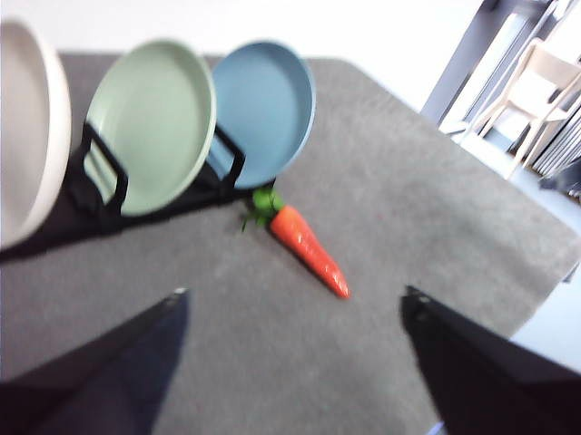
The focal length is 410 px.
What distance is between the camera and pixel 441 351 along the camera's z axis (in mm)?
106

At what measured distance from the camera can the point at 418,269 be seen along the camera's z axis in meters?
0.60

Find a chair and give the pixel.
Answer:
(536, 91)

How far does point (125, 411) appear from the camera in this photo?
9.3 centimetres

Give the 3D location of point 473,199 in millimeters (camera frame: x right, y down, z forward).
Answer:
(349, -36, 820)

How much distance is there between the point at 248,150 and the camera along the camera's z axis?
0.57m

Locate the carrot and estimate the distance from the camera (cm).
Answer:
[308,237], 53.1 cm

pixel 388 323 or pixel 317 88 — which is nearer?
pixel 388 323

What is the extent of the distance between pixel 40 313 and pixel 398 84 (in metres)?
1.40

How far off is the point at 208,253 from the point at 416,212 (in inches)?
15.25

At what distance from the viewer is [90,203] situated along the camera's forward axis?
462 millimetres

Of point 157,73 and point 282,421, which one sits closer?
point 282,421

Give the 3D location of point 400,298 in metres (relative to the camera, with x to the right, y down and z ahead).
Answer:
(0.137, 0.107, 0.546)

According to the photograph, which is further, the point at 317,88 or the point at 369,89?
the point at 369,89

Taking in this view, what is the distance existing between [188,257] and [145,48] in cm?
24.9

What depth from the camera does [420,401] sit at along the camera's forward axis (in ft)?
1.45

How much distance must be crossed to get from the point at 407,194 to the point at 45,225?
56.2 cm

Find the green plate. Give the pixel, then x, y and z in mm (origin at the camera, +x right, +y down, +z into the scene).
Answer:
[152, 122], at (-174, -115, 498)

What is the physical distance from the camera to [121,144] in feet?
1.67

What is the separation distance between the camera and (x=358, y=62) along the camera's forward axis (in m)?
1.27
